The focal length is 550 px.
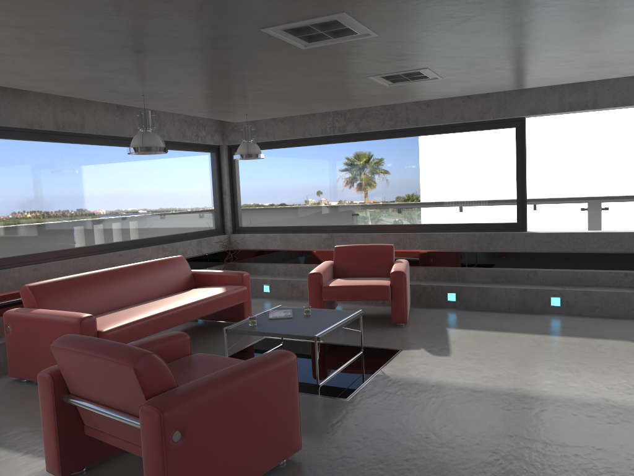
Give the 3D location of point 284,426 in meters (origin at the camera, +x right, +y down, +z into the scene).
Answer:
(-0.19, 1.11, 3.25)

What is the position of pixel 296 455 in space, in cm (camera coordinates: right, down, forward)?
(-13, 136, 343)

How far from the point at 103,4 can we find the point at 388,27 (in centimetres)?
168

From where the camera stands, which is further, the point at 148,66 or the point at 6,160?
the point at 6,160

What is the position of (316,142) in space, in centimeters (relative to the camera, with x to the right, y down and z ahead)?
(-1, -148, 852)

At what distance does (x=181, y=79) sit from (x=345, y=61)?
1436 millimetres

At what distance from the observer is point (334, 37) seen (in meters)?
3.67

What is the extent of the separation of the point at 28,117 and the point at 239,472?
4.80 m

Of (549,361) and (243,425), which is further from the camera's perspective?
(549,361)

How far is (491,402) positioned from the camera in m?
4.11

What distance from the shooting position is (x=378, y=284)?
6.42 m

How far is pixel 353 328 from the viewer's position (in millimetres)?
6489

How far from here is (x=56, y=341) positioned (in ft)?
10.2

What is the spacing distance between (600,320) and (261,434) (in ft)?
15.9

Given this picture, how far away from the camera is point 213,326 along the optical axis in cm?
691

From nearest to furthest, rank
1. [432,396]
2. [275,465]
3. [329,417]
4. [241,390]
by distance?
[241,390]
[275,465]
[329,417]
[432,396]

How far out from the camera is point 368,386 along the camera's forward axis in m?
4.56

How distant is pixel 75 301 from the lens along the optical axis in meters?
5.47

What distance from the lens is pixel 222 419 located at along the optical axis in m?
2.84

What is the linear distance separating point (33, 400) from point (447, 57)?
4418 mm

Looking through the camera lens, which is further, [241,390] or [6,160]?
[6,160]

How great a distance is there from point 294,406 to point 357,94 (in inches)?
144

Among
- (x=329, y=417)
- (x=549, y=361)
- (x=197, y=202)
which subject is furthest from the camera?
(x=197, y=202)
